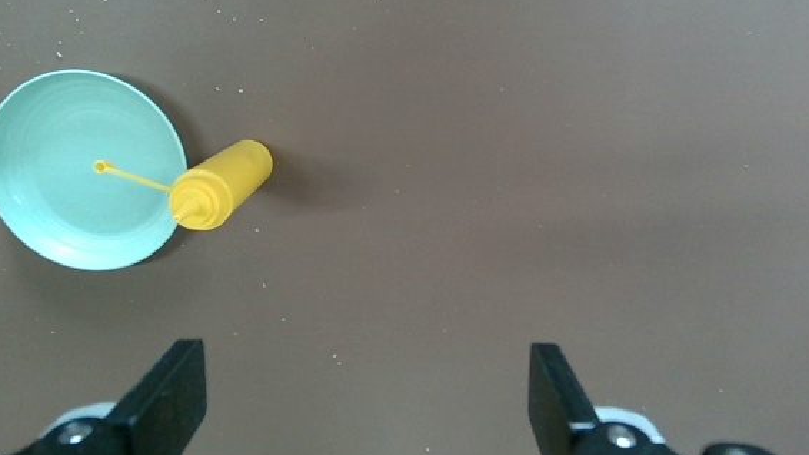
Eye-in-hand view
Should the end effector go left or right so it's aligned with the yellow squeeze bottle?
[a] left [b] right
a

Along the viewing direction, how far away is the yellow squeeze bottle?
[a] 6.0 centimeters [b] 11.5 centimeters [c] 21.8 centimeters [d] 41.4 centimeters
d

